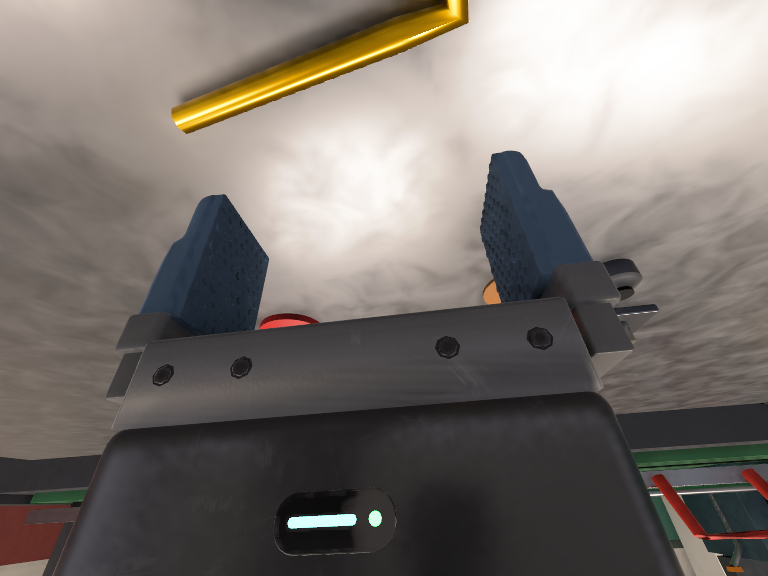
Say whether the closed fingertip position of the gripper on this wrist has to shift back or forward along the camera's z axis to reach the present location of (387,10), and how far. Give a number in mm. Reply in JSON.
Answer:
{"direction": "forward", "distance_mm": 38}

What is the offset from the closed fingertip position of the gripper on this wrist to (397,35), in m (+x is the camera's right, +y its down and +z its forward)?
(0.015, -0.098, 0.034)

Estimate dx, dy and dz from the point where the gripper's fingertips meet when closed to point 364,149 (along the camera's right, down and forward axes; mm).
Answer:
(-6, -69, 101)

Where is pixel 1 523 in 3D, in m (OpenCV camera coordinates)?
(-3.606, 2.220, 3.014)

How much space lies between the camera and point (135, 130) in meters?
0.21

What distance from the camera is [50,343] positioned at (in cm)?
45.0

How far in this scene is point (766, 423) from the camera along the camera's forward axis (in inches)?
57.72

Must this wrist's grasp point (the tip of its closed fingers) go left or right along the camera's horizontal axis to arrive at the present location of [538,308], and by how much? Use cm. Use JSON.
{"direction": "right", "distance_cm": 4.0}

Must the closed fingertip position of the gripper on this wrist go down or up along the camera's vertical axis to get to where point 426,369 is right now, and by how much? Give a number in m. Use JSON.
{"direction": "down", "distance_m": 0.045}

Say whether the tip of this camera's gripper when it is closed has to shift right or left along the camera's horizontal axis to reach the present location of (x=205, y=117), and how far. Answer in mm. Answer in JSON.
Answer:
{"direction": "left", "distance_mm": 98}

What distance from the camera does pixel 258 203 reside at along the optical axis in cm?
26.4

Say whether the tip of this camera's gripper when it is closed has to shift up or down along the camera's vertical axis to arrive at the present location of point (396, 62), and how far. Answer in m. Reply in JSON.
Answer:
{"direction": "up", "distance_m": 0.101}

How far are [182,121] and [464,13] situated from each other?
168mm

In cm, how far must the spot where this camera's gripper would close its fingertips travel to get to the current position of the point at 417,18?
11.1

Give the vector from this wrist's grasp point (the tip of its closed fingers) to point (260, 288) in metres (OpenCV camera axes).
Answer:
(-0.043, 0.030, 0.006)

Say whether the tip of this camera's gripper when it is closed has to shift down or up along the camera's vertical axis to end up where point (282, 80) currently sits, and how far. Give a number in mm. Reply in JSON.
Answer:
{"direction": "up", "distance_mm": 85}

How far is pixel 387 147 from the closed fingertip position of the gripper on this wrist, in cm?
12.4

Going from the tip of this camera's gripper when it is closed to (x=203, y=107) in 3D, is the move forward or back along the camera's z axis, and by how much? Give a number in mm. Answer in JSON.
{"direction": "forward", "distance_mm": 59}
